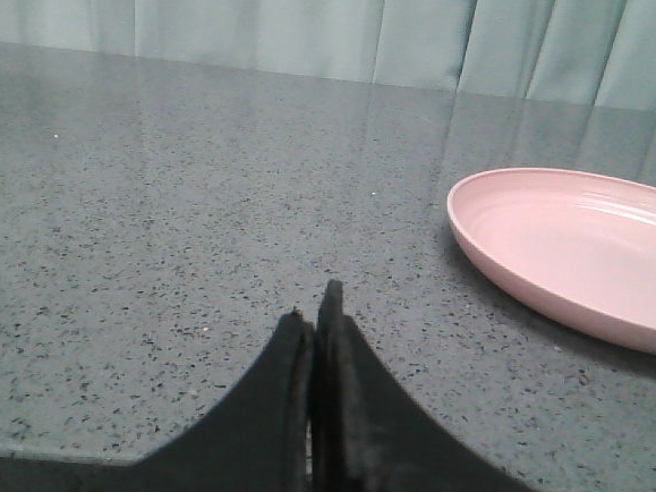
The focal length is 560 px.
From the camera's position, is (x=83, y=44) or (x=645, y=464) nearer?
(x=645, y=464)

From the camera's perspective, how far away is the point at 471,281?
0.310 m

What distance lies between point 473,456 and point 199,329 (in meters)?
0.198

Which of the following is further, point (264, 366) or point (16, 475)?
point (16, 475)

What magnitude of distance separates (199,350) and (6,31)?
2.245 feet

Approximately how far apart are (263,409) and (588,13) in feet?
2.580

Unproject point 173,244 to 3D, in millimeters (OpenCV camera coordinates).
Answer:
(-87, -1, 314)

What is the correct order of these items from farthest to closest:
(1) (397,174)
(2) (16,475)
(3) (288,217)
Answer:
(1) (397,174) > (3) (288,217) > (2) (16,475)

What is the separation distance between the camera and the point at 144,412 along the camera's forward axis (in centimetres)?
20.5

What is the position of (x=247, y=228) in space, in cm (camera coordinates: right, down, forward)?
(-4.9, -1.1, 33.9)

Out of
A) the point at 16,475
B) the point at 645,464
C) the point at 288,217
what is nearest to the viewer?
the point at 16,475

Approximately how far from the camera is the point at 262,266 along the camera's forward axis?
301mm

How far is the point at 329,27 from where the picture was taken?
71.2 cm

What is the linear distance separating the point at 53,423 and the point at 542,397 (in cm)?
18.6

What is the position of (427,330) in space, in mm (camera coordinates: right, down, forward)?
(47, 40, 266)

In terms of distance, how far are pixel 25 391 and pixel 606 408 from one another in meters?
0.225

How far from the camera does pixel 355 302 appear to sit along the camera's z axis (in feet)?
0.919

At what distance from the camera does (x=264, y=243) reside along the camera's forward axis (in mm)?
326

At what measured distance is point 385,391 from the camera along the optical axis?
82mm

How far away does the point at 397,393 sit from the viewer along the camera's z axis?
0.081 m

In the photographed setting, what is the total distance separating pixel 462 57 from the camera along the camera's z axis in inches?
28.69

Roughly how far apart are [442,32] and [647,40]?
266 millimetres

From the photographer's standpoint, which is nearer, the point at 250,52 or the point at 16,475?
the point at 16,475
